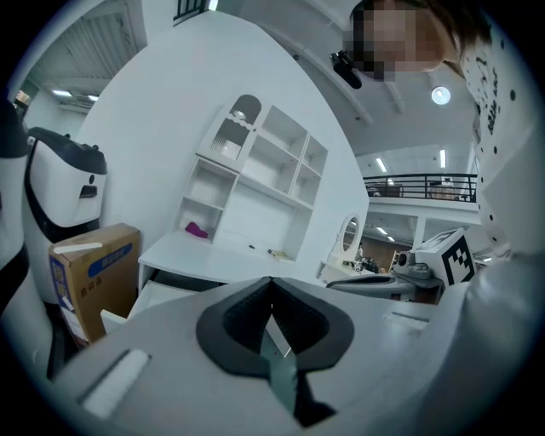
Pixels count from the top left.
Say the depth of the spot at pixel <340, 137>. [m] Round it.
About 1.54 m.
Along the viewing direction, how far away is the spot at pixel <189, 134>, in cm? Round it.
About 78 cm.
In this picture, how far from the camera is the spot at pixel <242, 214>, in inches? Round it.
About 42 in.
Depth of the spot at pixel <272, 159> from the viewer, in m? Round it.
About 1.10 m.
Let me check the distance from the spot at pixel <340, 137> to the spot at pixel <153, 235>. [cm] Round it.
About 238 cm.
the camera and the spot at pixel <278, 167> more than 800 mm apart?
Yes.
